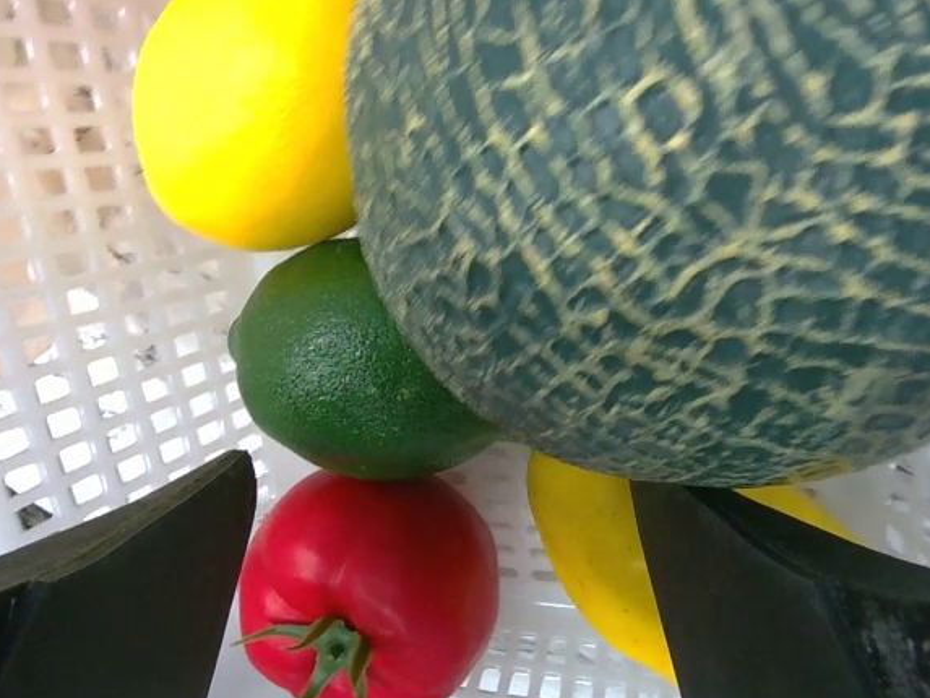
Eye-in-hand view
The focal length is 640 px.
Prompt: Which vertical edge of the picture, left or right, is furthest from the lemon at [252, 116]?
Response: Right.

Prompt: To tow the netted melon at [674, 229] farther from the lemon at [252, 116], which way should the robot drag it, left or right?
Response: Right.

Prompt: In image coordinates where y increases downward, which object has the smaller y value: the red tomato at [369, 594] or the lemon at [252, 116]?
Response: The lemon.

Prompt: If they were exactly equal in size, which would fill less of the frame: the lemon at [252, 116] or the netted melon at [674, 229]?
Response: The lemon.

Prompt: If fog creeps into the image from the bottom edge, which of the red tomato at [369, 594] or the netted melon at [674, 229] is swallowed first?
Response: The red tomato.

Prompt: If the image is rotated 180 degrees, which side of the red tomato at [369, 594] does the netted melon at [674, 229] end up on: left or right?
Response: Left.

